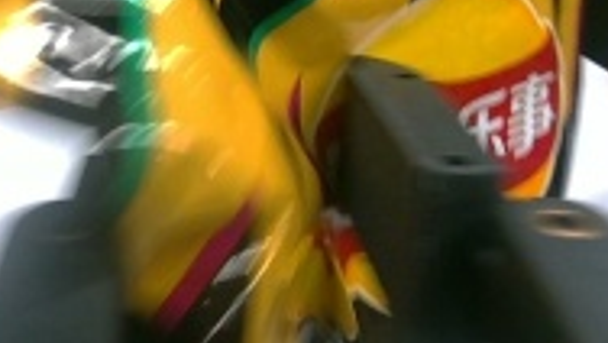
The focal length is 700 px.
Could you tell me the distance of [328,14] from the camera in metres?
0.109

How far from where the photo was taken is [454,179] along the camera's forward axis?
8.2 centimetres

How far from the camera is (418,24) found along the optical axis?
0.386 feet

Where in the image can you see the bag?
[299,72]

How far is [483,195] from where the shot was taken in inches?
3.28

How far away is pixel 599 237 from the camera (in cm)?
7.8

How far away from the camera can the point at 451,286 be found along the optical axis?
87 millimetres

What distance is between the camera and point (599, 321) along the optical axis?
0.066 meters

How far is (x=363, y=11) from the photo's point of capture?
0.112m
